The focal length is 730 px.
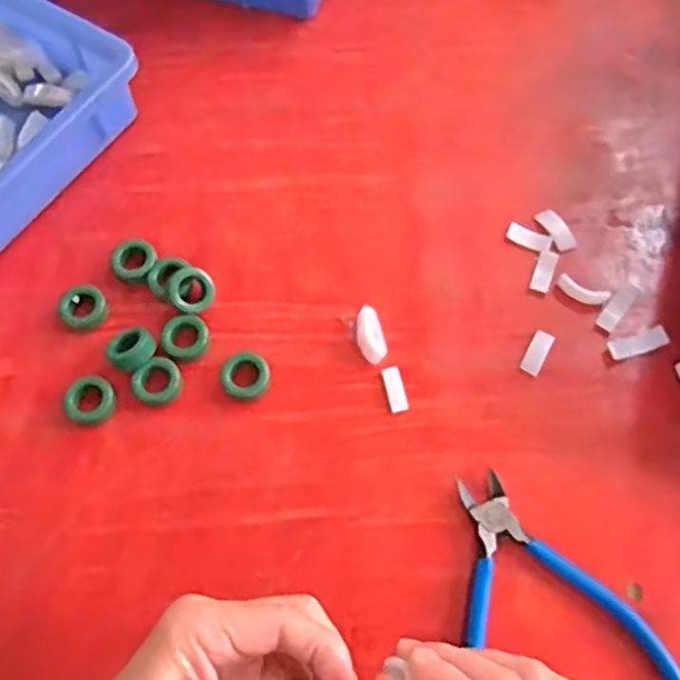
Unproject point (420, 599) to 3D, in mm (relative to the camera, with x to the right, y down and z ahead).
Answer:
(46, 149, 417)

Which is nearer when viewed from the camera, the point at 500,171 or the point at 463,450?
the point at 463,450

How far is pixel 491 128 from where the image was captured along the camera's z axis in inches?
22.22

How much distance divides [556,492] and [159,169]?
1.195 ft

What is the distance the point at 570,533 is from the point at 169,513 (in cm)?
23.7

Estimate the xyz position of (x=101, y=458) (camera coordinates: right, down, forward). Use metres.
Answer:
(-0.149, 0.074, 0.455)

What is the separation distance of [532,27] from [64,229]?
0.423 meters

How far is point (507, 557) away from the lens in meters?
0.422

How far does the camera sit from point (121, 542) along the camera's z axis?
43.0cm

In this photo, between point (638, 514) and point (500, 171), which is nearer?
point (638, 514)

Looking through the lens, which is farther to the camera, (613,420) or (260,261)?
(260,261)

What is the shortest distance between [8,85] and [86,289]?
7.86 inches

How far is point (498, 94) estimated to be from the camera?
1.910 feet

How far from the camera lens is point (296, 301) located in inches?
19.67

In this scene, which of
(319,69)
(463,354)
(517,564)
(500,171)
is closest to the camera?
(517,564)

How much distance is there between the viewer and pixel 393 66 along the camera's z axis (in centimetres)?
59.6

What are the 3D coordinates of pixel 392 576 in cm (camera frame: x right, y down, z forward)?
(3.1, 13.8, 42.3)

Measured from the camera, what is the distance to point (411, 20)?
24.48 inches

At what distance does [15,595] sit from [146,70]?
408 mm

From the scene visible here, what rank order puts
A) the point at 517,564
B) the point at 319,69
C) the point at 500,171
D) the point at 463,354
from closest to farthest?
the point at 517,564
the point at 463,354
the point at 500,171
the point at 319,69

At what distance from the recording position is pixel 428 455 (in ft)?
1.476

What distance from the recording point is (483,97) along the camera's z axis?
0.581m

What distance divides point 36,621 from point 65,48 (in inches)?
16.23
